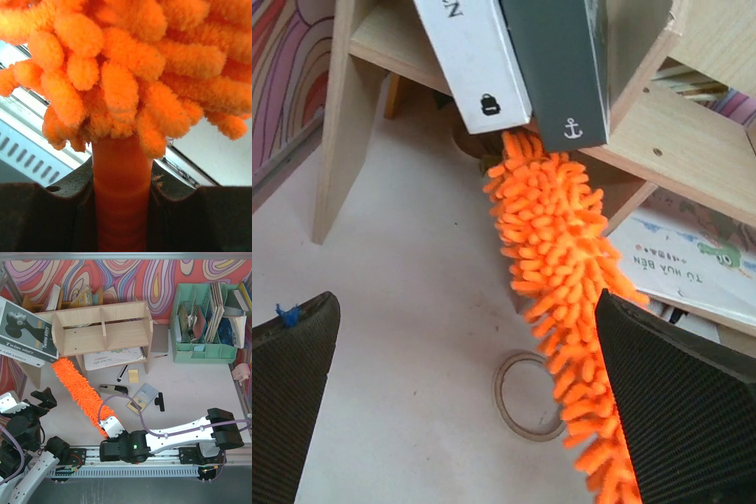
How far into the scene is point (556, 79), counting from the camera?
The depth at point (556, 79) is 24.2 cm.

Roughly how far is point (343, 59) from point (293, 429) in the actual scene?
The distance from point (343, 59) to point (293, 429) is 25.4 cm.

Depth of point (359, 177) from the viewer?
The distance between the lens and point (359, 177) is 52.4 cm.

